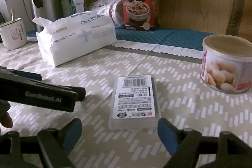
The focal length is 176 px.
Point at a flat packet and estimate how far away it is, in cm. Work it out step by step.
Pixel: (135, 100)
Edge pixels: (110, 103), (156, 102)
Size in pixels = sqrt((156 - 110)^2 + (103 - 102)^2) = 46 px
True size ≈ 5.0 cm
Depth = focal length * true size / size in pixels = 176 * 5.0 / 46 = 19.1 cm
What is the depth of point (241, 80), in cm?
17.7
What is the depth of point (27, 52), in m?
0.39
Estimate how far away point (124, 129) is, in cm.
16.8
